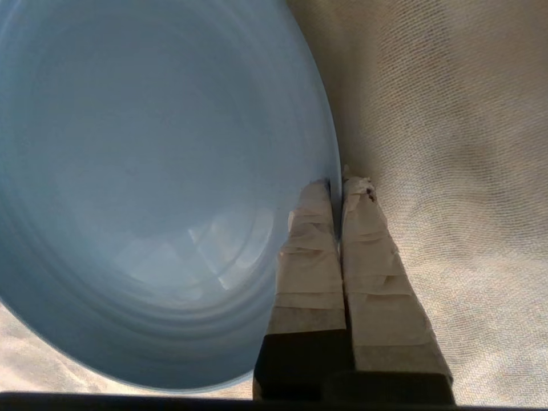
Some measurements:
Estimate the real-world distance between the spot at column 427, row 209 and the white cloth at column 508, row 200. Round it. 2 centimetres
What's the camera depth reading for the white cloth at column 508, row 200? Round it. 9 centimetres
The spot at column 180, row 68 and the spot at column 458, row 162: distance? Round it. 11 centimetres
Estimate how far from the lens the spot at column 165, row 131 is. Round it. 16 centimetres
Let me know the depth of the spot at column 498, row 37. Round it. 8 centimetres
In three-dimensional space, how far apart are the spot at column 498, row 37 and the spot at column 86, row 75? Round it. 16 centimetres
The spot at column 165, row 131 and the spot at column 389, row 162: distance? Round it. 9 centimetres
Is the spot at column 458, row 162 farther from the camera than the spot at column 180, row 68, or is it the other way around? The spot at column 180, row 68
